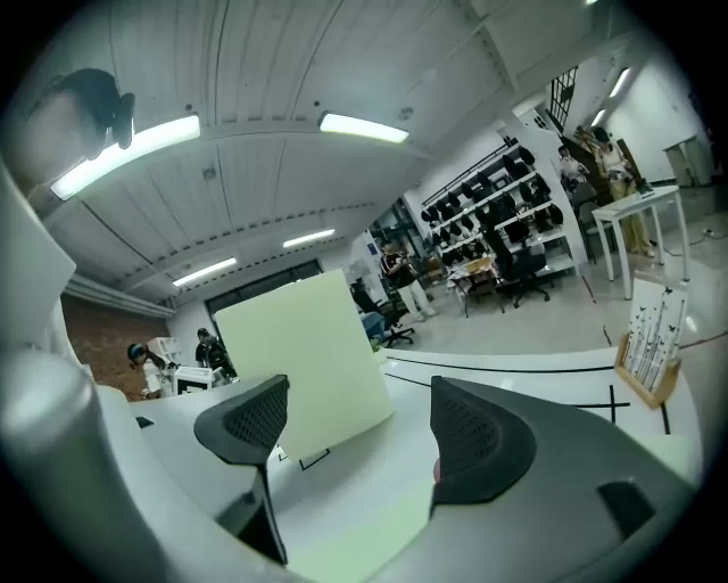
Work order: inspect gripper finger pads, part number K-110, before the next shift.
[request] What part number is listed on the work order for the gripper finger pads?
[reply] The part number listed is K-110.
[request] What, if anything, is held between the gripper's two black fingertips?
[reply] The gripper doesn't appear to be holding anything, as there is a gap between its fingertips.
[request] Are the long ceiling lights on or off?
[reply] Switched on
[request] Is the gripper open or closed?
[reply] Open
[request] How far back from the lens is the upright slab at column 309, row 362?
[reply] 0.9 feet.
